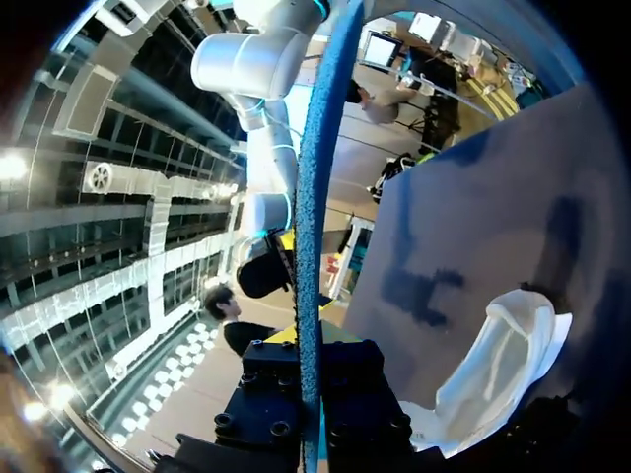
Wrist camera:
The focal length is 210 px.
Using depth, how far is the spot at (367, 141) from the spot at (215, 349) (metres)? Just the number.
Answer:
2.939
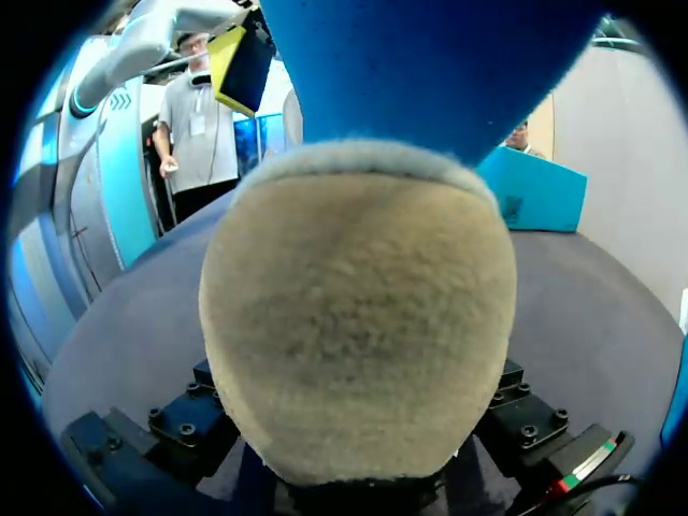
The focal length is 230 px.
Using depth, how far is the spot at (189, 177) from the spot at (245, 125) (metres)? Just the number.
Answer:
1.146
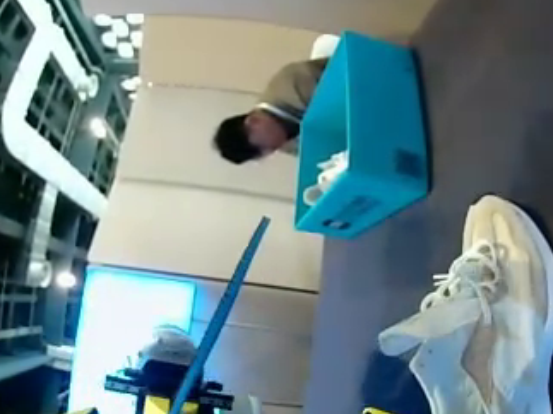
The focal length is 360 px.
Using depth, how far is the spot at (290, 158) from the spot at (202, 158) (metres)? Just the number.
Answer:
0.620
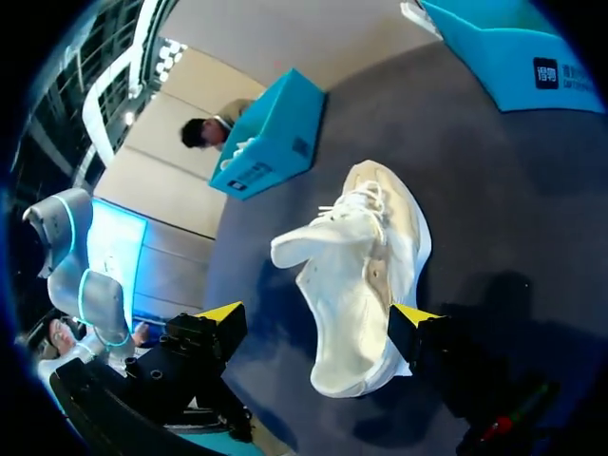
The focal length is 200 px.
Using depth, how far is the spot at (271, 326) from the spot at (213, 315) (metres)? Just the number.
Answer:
0.340
